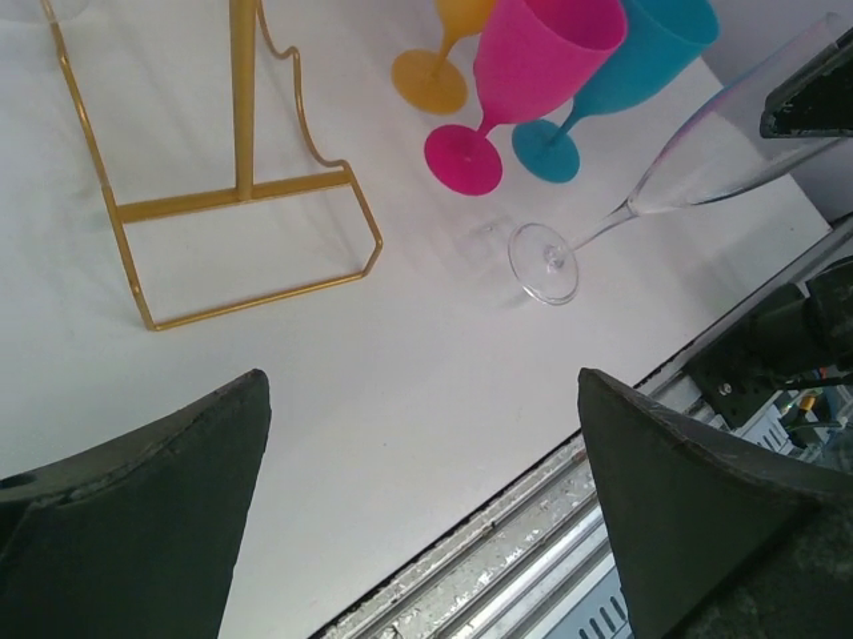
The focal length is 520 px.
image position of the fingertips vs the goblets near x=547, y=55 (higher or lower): lower
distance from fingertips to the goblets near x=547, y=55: 10.0 inches
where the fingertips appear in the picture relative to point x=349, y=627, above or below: above
